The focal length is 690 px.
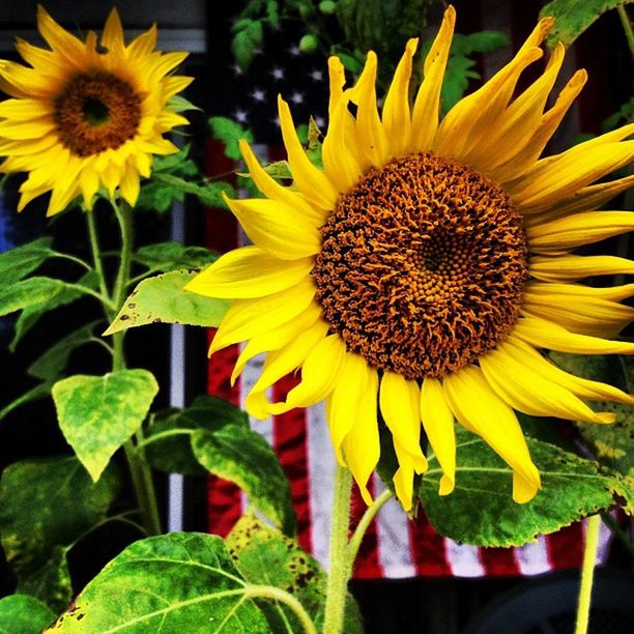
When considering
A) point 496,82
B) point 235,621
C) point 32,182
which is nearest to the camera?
point 496,82

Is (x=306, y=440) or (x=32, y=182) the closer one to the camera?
(x=32, y=182)

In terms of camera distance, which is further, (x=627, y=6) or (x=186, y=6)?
(x=186, y=6)

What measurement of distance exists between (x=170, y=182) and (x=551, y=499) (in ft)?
1.48

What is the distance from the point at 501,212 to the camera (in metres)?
0.39

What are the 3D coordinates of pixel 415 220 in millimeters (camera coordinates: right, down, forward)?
(54, -53, 377)

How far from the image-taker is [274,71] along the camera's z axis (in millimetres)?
1132

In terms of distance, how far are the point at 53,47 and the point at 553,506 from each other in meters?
0.56

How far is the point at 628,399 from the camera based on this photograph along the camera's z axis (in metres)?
0.35

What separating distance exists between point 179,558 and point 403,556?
2.49 feet

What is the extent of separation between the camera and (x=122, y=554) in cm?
42

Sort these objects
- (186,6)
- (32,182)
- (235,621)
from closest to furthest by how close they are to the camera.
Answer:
1. (235,621)
2. (32,182)
3. (186,6)

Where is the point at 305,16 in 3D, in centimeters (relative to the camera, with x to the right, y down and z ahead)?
(-1, -37, 84)

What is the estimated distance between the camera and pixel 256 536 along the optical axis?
1.95 feet

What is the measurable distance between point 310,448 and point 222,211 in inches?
16.8

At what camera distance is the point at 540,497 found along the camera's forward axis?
0.44 m

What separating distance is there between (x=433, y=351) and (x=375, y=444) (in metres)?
0.07

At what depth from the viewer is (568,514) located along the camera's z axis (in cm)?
42

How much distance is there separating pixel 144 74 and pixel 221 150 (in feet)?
1.75

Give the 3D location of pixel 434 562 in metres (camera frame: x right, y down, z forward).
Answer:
(0.19, 0.40, 1.12)

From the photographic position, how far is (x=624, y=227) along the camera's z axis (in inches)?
14.5

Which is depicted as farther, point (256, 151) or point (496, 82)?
point (256, 151)

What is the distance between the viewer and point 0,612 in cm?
54
